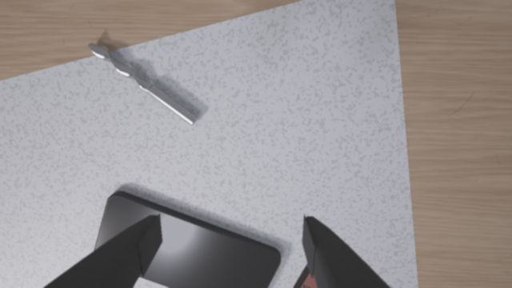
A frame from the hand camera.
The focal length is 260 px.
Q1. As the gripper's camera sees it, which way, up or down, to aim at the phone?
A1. Looks like down.

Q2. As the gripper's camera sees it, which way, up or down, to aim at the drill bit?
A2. Looks like up.

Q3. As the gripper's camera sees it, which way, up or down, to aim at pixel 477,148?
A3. Looks like up.

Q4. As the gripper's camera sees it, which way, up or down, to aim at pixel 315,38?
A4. Looks like up.

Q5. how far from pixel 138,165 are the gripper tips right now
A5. Around 134 millimetres, I'd say.

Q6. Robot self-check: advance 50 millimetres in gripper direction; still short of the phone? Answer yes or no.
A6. yes

